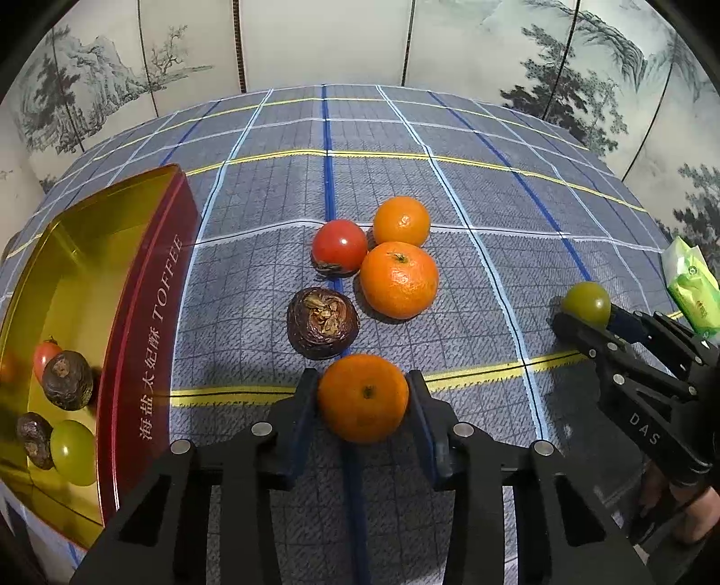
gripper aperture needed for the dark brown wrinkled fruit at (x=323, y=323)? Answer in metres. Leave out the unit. 0.03
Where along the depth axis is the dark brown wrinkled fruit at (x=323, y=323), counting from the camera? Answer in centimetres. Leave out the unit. 12
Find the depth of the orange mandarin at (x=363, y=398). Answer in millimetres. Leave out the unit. 95
